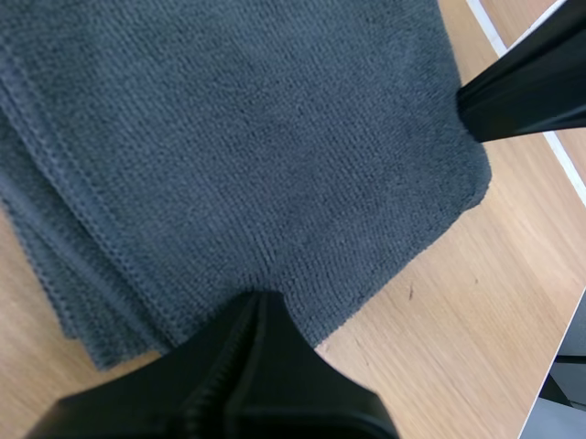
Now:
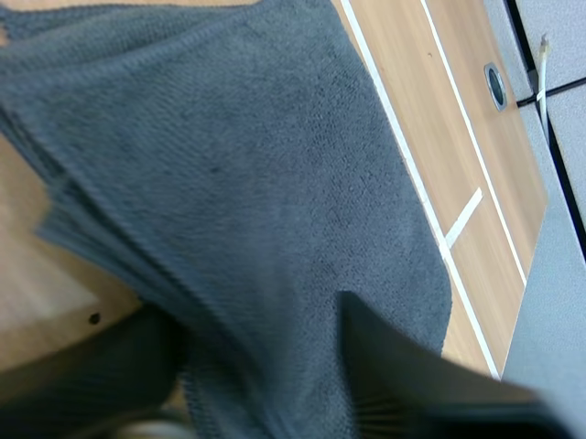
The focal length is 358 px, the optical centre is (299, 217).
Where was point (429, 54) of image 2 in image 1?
out of view
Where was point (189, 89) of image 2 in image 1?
out of view
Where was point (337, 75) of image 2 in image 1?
out of view
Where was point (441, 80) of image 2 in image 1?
out of view
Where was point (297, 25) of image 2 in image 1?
out of view
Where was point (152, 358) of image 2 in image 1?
on the gripper
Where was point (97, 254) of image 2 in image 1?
on the gripper
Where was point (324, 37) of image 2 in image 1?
out of view
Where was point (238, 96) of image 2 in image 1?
out of view
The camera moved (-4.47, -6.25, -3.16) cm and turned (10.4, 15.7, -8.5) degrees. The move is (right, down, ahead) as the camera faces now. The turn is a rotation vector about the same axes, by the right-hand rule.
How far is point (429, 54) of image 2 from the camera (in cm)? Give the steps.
In image 1: out of view, so can't triangulate
Depth by eye ≈ 35.2 cm
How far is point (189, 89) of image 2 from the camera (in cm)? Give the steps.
In image 1: out of view, so can't triangulate
Depth by eye ≈ 12.0 cm
